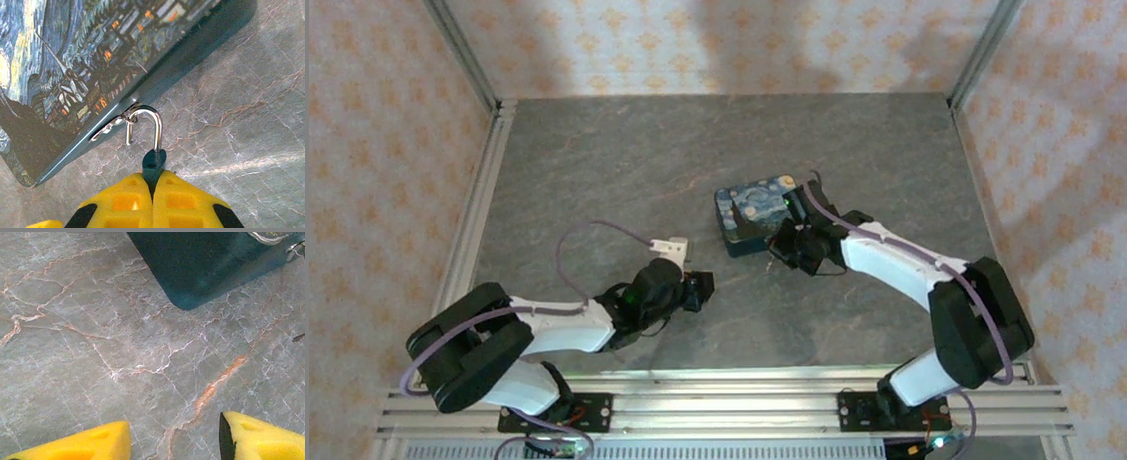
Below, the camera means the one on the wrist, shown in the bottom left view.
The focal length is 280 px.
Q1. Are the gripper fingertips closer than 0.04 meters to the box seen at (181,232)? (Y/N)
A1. N

